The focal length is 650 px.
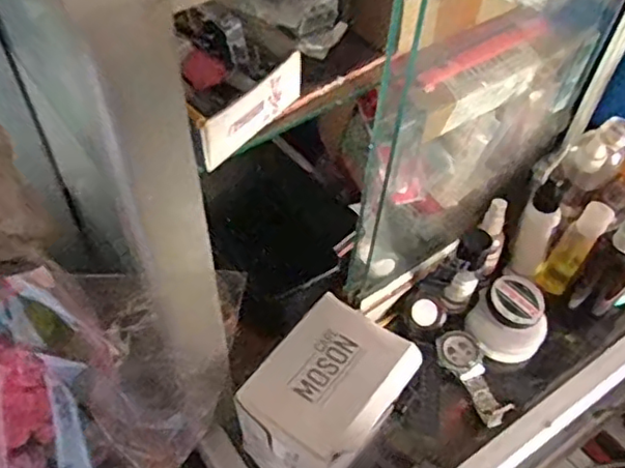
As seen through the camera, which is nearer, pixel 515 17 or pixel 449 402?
pixel 515 17

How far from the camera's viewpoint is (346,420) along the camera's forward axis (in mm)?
490

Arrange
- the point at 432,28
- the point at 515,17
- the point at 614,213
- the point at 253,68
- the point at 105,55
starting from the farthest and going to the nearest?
the point at 614,213
the point at 515,17
the point at 432,28
the point at 253,68
the point at 105,55

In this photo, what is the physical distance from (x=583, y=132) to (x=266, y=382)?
0.42 m

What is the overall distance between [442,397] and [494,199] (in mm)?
212

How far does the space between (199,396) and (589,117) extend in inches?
18.88

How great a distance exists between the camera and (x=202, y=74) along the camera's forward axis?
0.41 metres

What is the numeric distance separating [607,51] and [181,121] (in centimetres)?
44.3

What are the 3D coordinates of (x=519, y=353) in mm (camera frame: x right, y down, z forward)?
(218, 126, 684)

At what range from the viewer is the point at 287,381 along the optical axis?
1.676 feet

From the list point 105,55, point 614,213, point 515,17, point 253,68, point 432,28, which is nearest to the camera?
point 105,55

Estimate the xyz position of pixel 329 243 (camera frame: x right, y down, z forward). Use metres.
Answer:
(0.016, 0.010, 0.647)

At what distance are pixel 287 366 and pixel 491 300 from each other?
26.7 centimetres

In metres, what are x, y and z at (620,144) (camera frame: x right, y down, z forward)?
(0.299, -0.087, 0.633)

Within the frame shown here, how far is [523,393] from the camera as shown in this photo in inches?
34.17

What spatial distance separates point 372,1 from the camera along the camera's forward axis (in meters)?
0.45

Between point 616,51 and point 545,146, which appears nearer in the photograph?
point 616,51

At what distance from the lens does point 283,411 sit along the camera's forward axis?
0.50 meters

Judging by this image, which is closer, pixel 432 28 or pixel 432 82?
pixel 432 28

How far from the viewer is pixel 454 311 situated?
2.310 ft

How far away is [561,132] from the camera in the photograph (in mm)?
691

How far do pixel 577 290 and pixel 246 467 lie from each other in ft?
1.34

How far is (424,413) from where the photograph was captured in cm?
65.6
